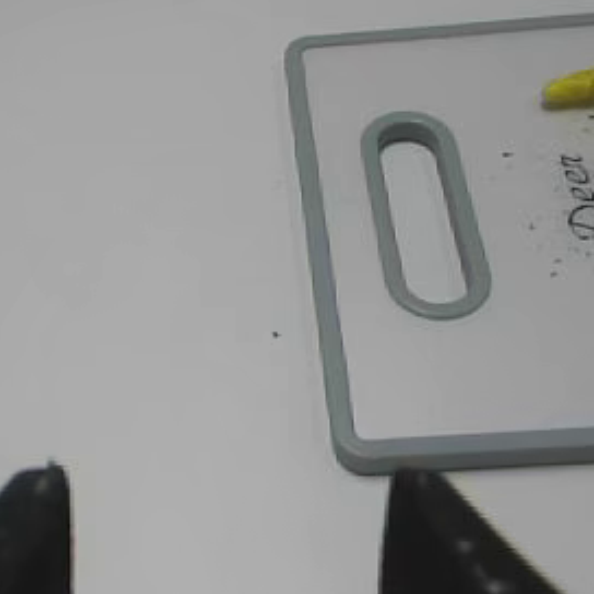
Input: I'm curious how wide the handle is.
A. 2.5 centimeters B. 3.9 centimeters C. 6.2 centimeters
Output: B.
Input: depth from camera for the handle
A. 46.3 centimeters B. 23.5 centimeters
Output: A.
